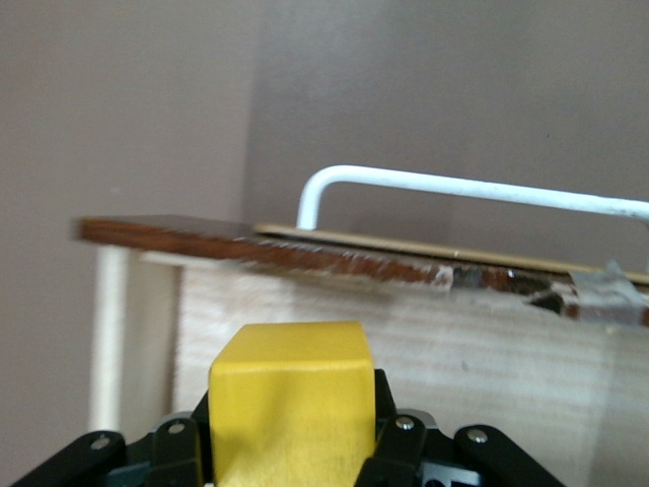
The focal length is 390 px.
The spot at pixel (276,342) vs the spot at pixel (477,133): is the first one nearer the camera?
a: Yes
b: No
a
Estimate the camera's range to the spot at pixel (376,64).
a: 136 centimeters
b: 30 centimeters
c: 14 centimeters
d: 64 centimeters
b
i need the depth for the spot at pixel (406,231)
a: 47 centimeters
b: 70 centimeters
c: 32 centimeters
c
